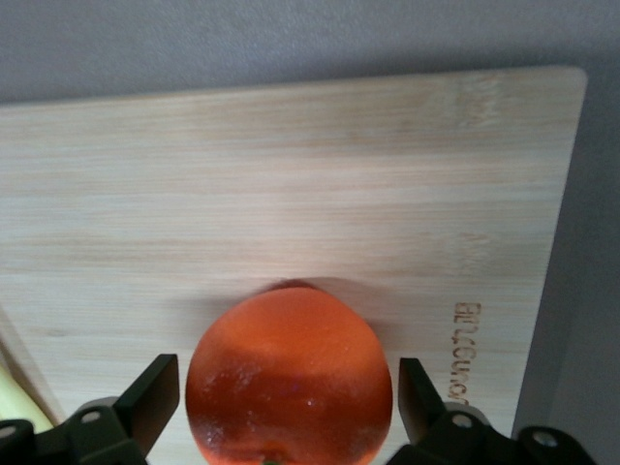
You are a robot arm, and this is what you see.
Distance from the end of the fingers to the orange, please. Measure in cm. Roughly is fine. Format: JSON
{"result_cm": 5}
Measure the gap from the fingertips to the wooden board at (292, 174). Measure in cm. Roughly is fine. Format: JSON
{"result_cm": 9}
